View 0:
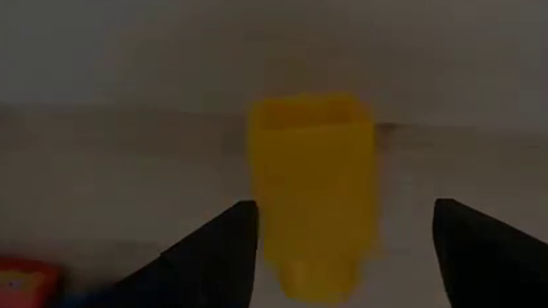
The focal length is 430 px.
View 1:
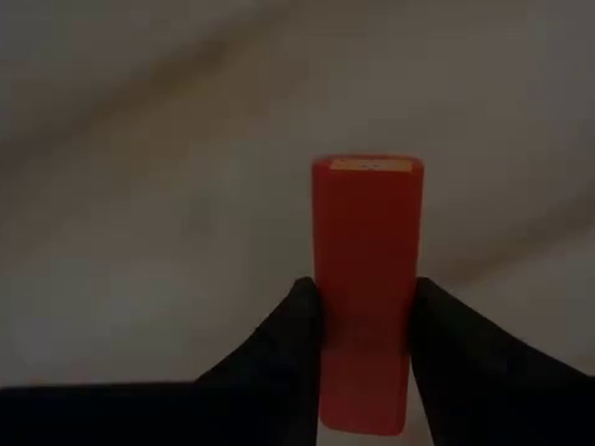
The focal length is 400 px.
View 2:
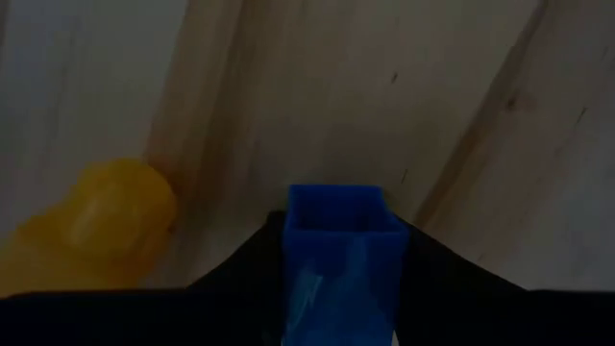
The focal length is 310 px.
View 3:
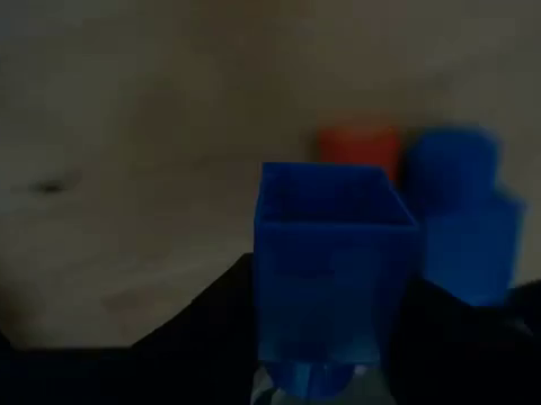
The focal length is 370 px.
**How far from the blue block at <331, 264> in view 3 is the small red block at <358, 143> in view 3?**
Close to 58 mm.

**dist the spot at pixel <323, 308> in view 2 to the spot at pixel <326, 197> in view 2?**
Just about 35 mm.

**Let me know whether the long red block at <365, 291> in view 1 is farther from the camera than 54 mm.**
Yes.

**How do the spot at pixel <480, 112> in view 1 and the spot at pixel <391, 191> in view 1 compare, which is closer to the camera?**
It looks like the spot at pixel <391, 191> in view 1 is nearer.

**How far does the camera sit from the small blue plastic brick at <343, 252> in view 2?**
I'd estimate 75 mm.

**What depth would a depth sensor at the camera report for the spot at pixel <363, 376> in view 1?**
Its depth is about 101 mm.

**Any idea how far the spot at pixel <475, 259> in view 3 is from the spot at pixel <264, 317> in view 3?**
Roughly 77 mm in a straight line.

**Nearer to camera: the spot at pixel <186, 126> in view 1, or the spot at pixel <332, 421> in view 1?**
Looks like the spot at pixel <332, 421> in view 1.

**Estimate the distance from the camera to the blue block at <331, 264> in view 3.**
Close to 73 mm.

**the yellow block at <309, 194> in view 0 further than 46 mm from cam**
Yes.

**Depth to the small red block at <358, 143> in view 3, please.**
About 119 mm.

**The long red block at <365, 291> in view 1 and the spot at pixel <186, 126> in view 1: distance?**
Best guess: 115 mm.

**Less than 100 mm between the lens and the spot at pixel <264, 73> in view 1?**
No.

